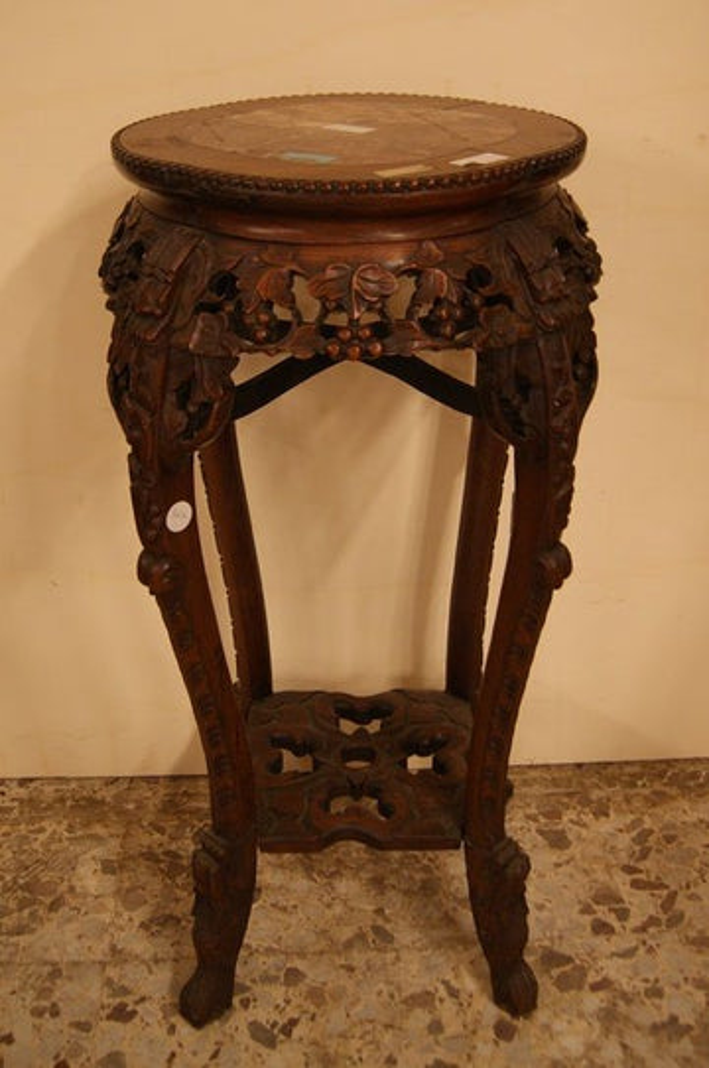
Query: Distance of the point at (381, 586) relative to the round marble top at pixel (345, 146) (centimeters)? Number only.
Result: 71.2
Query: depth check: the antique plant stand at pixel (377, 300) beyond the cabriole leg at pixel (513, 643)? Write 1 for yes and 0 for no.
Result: 0
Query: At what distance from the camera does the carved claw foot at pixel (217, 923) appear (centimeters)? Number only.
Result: 172.6
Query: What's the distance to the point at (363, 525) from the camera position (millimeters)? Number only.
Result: 1966
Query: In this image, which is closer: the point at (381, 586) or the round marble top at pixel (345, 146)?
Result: round marble top at pixel (345, 146)
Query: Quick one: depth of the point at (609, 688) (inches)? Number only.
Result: 82.9
